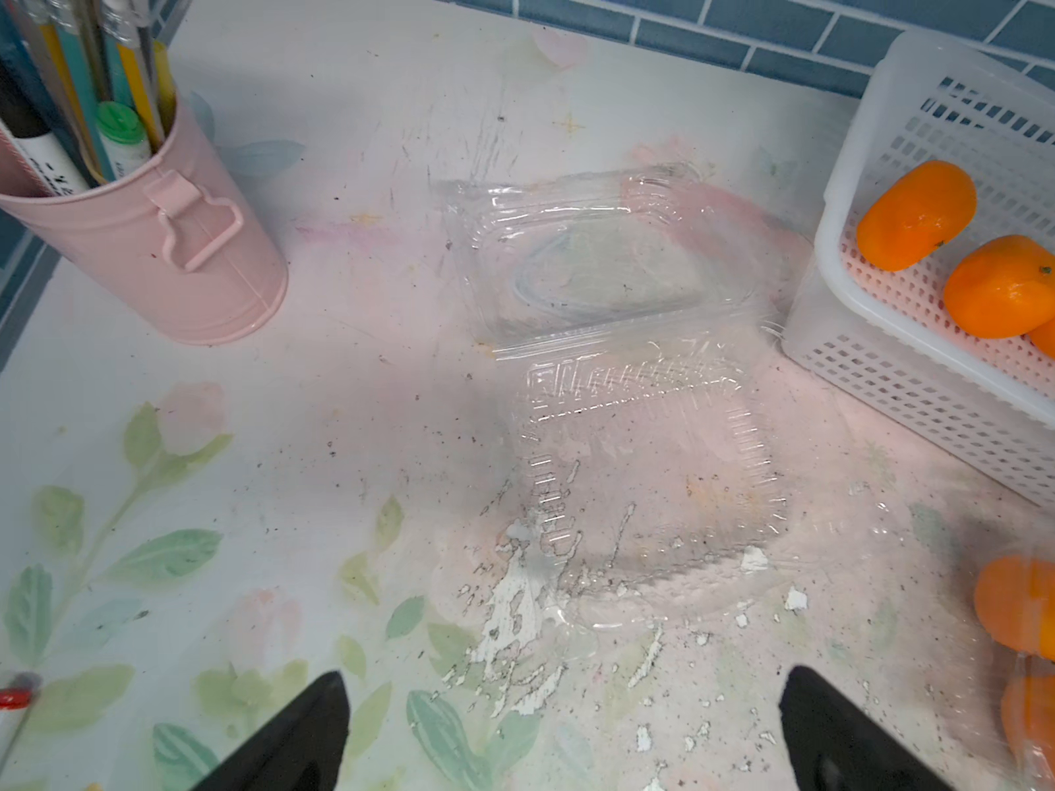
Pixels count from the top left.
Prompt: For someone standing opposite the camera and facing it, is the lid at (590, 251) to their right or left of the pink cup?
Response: left

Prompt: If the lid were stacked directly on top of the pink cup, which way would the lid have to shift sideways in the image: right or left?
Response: left

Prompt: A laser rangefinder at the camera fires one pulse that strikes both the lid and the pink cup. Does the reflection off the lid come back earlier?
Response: no

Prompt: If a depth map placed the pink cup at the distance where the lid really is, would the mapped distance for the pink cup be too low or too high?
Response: too high

